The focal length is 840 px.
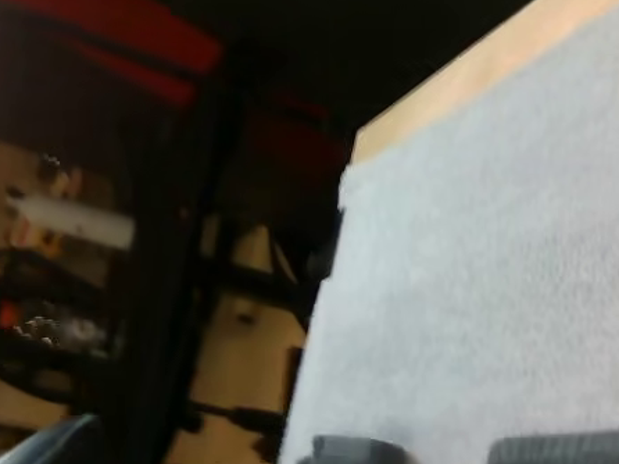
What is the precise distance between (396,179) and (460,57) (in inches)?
4.23

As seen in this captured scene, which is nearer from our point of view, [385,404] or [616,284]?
[616,284]

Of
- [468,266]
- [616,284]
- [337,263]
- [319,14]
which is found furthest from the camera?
[319,14]

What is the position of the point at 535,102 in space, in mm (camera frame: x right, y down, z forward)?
(138, -79, 516)

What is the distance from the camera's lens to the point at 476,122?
580 mm

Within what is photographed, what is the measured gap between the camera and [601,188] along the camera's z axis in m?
0.427

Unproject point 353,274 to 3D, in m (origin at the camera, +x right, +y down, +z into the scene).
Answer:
(0.036, 0.035, 0.702)

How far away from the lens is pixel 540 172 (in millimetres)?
484

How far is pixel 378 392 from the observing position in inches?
23.21

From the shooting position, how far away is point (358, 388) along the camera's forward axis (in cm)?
62.1

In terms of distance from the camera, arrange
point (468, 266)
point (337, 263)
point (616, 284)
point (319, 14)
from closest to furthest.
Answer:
point (616, 284)
point (468, 266)
point (337, 263)
point (319, 14)

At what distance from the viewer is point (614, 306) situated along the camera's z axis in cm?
39.0

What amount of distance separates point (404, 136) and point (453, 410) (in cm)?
27.2

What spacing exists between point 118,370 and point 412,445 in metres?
0.945

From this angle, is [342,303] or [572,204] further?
[342,303]

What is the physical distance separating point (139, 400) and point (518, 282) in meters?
0.896

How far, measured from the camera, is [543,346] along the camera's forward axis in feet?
1.412

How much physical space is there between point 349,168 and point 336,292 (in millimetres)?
134

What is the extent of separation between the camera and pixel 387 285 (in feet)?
2.070

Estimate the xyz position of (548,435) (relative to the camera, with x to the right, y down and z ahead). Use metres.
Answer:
(0.117, 0.099, 0.404)

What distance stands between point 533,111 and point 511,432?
0.650 feet

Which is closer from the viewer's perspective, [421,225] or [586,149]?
[586,149]

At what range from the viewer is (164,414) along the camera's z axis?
1.242 metres
